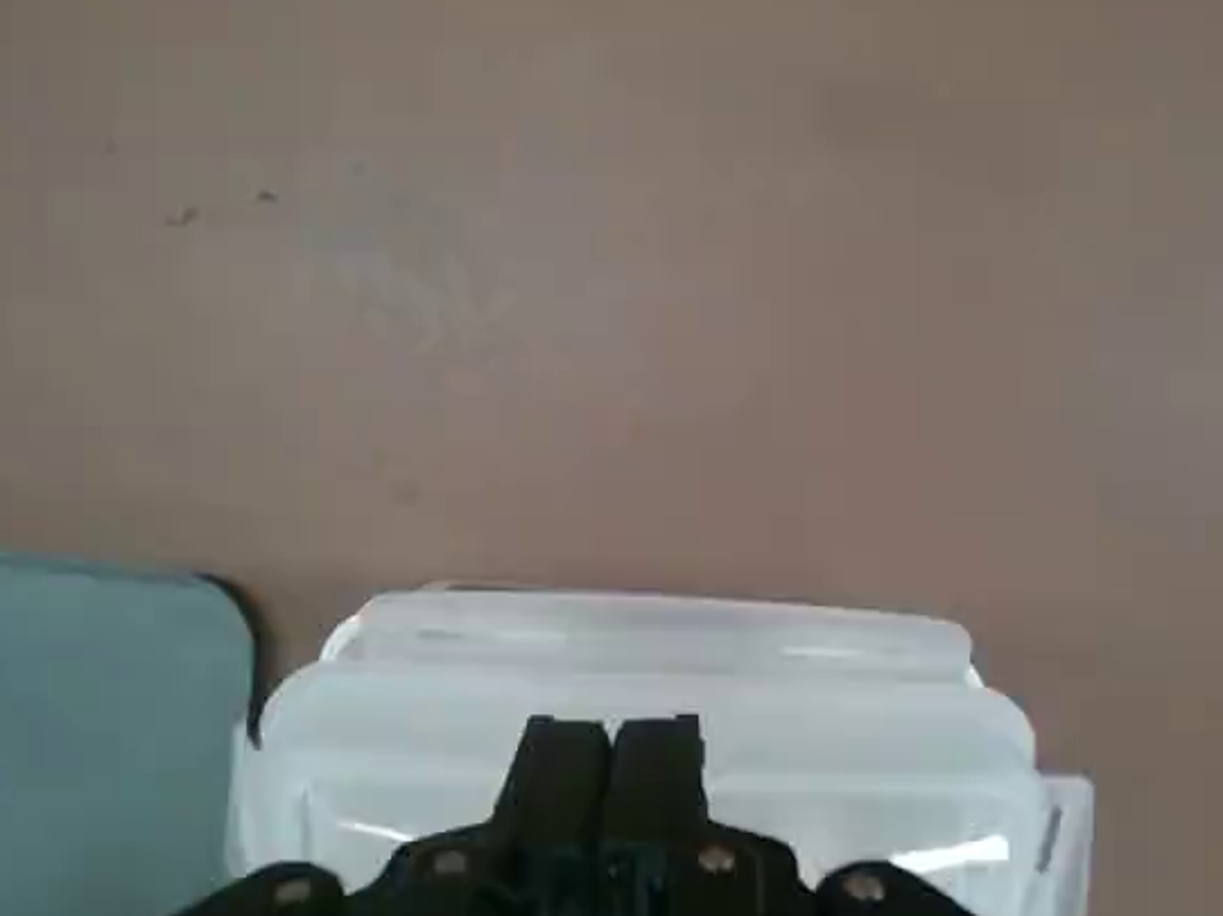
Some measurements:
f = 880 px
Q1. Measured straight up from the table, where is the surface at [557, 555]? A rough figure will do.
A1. 0 cm

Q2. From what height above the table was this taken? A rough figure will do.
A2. 38 cm

